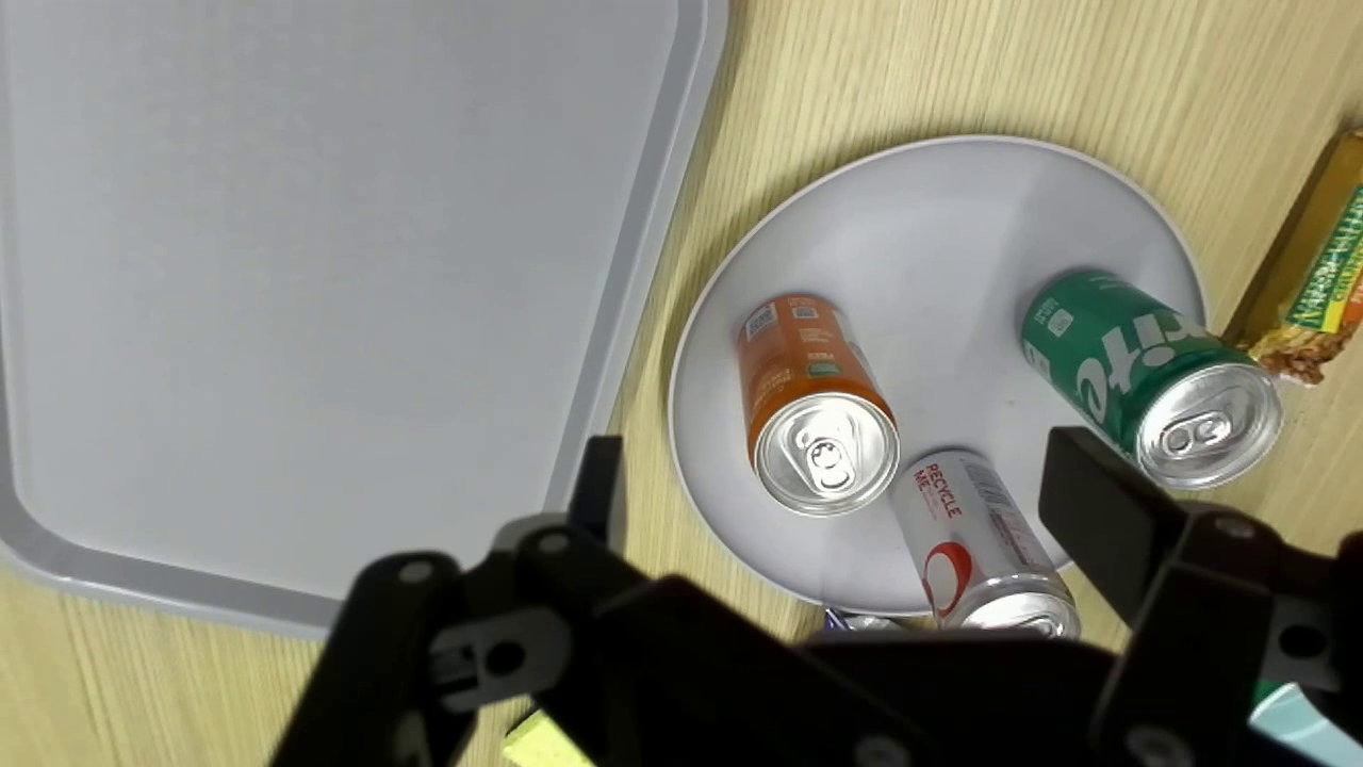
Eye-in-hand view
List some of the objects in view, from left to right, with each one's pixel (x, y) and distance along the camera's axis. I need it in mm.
1. gray tray: [296, 295], 363 mm
2. silver soda can: [823, 438], 287 mm
3. gray round plate: [934, 251], 362 mm
4. silver soda can: [979, 562], 335 mm
5. green soda can: [1188, 409], 283 mm

